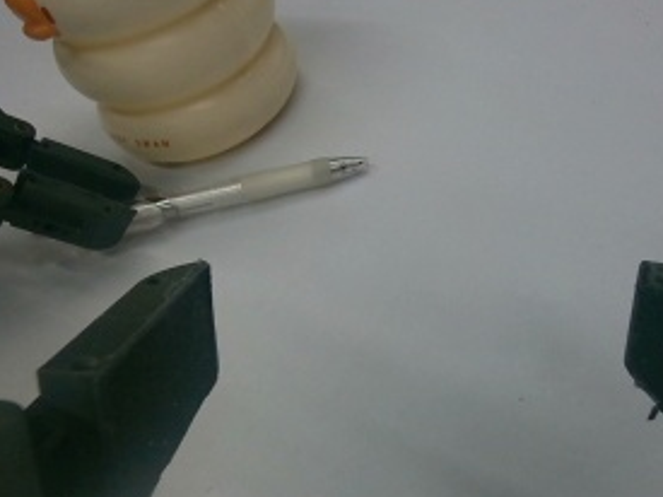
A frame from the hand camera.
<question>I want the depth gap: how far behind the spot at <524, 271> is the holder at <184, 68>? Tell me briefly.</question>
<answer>Roughly 4.8 cm.</answer>
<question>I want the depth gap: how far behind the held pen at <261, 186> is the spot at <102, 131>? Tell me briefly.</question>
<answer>Roughly 8.0 cm.</answer>
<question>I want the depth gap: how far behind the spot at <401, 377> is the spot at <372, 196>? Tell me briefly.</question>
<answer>Roughly 5.3 cm.</answer>
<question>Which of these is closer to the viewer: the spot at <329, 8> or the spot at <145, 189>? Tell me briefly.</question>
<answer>The spot at <145, 189> is closer to the camera.</answer>
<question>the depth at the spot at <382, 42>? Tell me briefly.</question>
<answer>28.4 cm, roughly.</answer>
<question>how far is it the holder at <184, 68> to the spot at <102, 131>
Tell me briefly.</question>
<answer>About 10.8 cm apart.</answer>
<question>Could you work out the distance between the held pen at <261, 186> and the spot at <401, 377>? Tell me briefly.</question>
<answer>About 10.3 cm.</answer>
